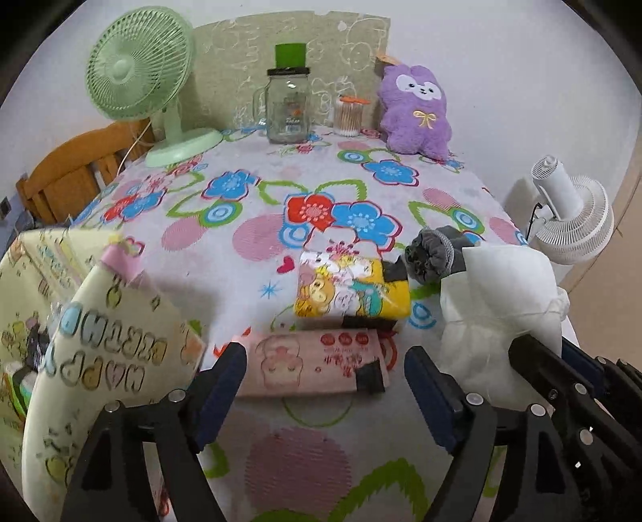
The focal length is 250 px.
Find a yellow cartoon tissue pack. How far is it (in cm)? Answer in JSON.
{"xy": [353, 289], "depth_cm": 15.0}
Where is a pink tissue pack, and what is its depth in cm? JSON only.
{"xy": [313, 361], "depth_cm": 13.6}
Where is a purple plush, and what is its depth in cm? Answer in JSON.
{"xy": [415, 112], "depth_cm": 33.1}
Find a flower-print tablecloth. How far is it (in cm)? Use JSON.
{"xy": [249, 257], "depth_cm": 20.0}
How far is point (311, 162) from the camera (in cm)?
32.5
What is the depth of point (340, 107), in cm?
37.5
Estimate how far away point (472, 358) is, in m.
0.106
